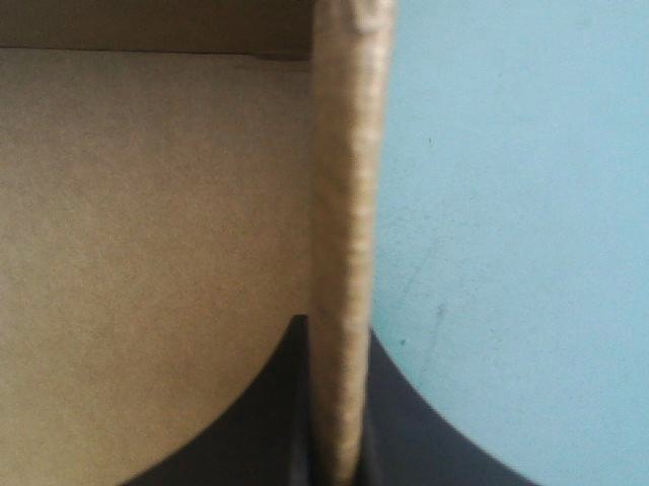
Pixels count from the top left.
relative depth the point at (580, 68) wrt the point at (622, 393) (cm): 7.1
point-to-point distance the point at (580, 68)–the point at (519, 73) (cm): 5.1
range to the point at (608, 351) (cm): 37.3
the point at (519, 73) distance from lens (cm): 44.0
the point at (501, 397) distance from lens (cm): 37.0
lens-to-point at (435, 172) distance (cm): 42.2
